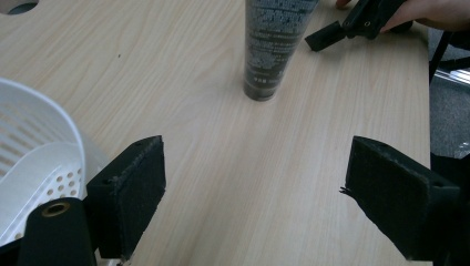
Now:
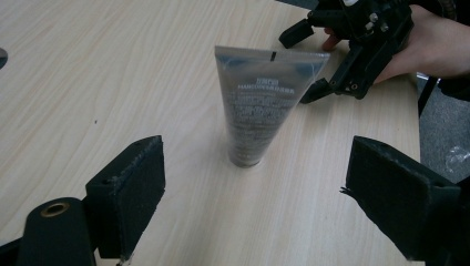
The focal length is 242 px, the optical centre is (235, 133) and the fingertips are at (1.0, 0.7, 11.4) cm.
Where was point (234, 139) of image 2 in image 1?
[252, 56]
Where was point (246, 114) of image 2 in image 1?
[266, 20]
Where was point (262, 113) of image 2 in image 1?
[281, 19]
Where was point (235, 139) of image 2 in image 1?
[253, 56]
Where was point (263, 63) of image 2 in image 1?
out of view
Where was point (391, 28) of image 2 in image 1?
out of view
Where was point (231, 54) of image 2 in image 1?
out of view
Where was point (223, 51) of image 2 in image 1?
out of view
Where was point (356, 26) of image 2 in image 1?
out of view
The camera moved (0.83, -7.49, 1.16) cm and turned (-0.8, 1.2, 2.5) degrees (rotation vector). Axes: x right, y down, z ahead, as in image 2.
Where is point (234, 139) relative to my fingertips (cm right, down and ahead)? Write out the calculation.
In image 1: (252, 56)
Lens distortion: small
Corrected for the turn = (252, 56) rotated by (0.8, -1.2, -2.5) degrees = (244, 52)
Shift in y = 52 − 139 = -87 px
Pixels from centre = 52 − 133 = -81 px
Depth = (focal length × move down − pixels from centre × move ahead) / shift = (242 × (-7.49) − (-81) × 1.16) / (-87) = (-1812.58 − (-93.96)) / (-87) = -1718.62 / (-87) = 19.8 cm
Right of the camera = (x − centre x) × depth / focal length = (234 − 235) × 19.8 / 242 = -0.1 cm
Down from the camera = (y − centre y) × depth / focal length = (139 − 133) × 19.8 / 242 = 0.5 cm
Offset = (right, down, depth) − fingertips = (-0.1, 0.5, 19.8) − (1.0, 0.7, 11.4) = (-1.1, -0.2, 8.4) cm
If I closed now, would that point be between the fingertips? no
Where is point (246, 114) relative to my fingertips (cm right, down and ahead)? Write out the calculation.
In image 1: (266, 20)
Lens distortion: small
Corrected for the turn = (266, 20) rotated by (0.8, -1.2, -2.5) degrees = (256, 15)
Shift in y = 15 − 114 = -99 px
Pixels from centre = 15 − 133 = -118 px
Depth = (focal length × move down − pixels from centre × move ahead) / shift = (242 × (-7.49) − (-118) × 1.16) / (-99) = (-1812.58 − (-136.88)) / (-99) = -1675.7 / (-99) = 16.9 cm
Right of the camera = (x − centre x) × depth / focal length = (246 − 235) × 16.9 / 242 = 0.8 cm
Down from the camera = (y − centre y) × depth / focal length = (114 − 133) × 16.9 / 242 = -1.3 cm
Offset = (right, down, depth) − fingertips = (0.8, -1.3, 16.9) − (1.0, 0.7, 11.4) = (-0.2, -2.0, 5.5) cm
If I closed now, would that point be between the fingertips? no
